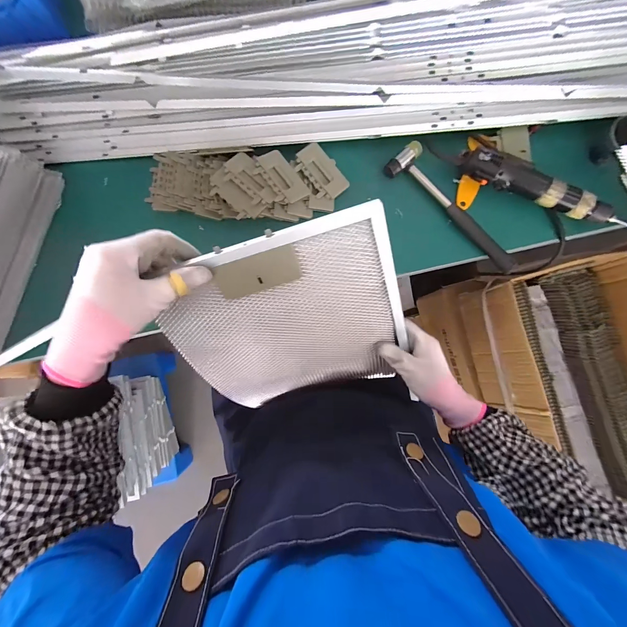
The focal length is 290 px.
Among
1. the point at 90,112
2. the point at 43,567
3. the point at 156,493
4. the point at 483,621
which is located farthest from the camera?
the point at 156,493

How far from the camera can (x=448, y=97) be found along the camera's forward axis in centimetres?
44.9

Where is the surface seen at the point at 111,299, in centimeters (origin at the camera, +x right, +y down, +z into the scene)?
(-16.9, -1.2, 23.9)

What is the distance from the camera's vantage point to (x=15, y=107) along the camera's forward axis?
43.4cm

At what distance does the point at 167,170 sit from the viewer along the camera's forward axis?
17.44 inches

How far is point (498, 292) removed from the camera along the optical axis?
1.900 feet

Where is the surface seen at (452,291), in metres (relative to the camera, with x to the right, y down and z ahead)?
(0.333, -0.053, 0.720)

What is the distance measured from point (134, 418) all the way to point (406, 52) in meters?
0.98

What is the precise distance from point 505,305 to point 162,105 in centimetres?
67.7

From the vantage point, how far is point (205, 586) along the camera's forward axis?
19.3 cm

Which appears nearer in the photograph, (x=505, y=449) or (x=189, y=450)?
(x=505, y=449)

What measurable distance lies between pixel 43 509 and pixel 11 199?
42.4cm

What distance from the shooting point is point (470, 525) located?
21.1cm

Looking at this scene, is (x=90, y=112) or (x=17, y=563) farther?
(x=90, y=112)

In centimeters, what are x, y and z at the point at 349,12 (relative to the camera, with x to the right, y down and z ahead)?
(4.8, -41.1, 40.2)

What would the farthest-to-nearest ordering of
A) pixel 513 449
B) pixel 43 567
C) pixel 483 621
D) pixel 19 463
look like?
pixel 513 449 → pixel 19 463 → pixel 43 567 → pixel 483 621

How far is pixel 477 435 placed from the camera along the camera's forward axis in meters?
0.36

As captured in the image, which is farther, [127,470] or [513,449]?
[127,470]

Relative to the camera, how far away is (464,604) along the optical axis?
0.17 metres

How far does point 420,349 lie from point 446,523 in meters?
0.20

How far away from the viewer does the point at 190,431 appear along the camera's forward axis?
4.032 ft

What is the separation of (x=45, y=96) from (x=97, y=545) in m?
0.60

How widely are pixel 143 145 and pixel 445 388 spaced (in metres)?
0.57
